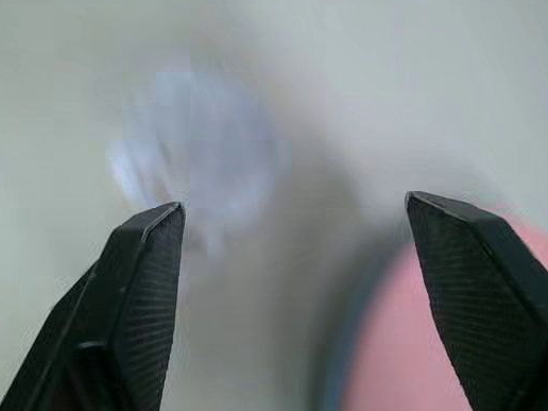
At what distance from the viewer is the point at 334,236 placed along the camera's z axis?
194 millimetres

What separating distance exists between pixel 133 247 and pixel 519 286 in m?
0.061

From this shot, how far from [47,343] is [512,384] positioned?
69 mm

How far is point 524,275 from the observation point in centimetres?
6.6

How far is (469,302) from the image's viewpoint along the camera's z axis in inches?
2.96

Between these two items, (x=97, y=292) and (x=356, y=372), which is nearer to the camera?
(x=97, y=292)

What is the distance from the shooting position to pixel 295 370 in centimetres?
16.3

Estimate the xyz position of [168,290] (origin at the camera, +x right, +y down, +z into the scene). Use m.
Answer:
(-0.021, 0.017, 0.084)

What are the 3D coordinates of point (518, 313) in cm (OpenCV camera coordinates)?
(3.6, 1.6, 6.3)

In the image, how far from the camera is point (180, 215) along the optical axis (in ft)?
0.321

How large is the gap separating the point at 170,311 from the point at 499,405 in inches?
2.33

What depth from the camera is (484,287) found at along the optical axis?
0.071 m

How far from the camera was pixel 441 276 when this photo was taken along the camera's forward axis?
8.8 centimetres

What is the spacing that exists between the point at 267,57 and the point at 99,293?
0.538 feet

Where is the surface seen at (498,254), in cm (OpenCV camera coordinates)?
(3.6, 0.8, 6.9)

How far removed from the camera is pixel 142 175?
0.490 ft

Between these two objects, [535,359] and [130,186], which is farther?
[130,186]

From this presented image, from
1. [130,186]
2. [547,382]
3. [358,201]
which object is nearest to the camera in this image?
[547,382]

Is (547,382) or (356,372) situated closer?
(547,382)

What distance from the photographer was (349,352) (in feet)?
0.525

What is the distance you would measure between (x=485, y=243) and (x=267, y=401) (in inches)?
4.36

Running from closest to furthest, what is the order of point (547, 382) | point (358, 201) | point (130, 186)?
point (547, 382) → point (130, 186) → point (358, 201)
